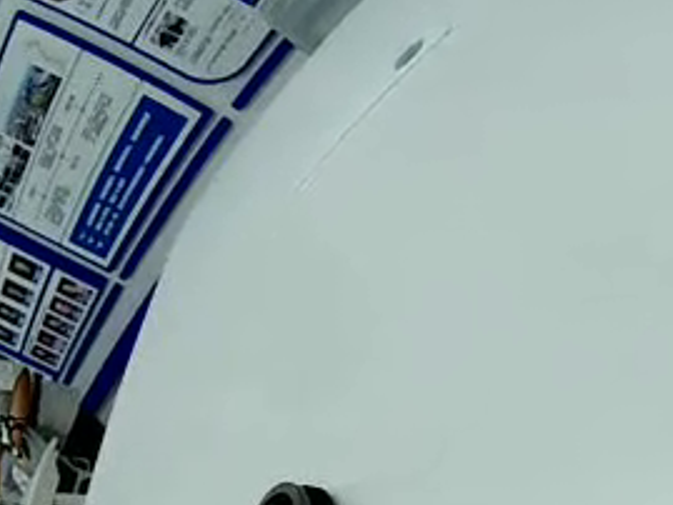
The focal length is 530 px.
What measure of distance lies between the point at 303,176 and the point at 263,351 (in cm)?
22.3

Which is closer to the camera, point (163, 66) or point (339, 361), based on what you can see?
point (339, 361)

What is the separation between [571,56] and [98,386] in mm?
3737

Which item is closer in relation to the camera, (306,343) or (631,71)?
(631,71)

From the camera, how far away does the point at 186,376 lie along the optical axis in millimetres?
499

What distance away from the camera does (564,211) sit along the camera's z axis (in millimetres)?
190

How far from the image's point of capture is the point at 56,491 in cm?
173.9

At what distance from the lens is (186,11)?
1.99m

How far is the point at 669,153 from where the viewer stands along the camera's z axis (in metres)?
0.16

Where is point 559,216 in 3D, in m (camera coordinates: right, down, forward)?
(0.084, -0.017, 0.191)

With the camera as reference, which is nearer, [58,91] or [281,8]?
[281,8]

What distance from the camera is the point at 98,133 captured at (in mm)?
2301

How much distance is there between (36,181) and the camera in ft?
7.94

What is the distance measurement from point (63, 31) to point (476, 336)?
239.9 cm

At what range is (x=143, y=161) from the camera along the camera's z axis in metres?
2.41

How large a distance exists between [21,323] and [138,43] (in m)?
2.03

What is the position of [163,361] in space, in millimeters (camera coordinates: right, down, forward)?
(-218, 131, 633)

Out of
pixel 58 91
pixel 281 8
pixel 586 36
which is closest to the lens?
pixel 586 36

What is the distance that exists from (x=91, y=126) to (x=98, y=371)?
70.56 inches

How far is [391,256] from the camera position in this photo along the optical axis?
0.28 meters

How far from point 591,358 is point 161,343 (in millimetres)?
653

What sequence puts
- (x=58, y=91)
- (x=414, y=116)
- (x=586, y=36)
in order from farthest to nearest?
(x=58, y=91) > (x=414, y=116) > (x=586, y=36)

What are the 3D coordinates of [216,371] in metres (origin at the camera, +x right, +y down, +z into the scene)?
(-0.101, 0.097, 0.427)
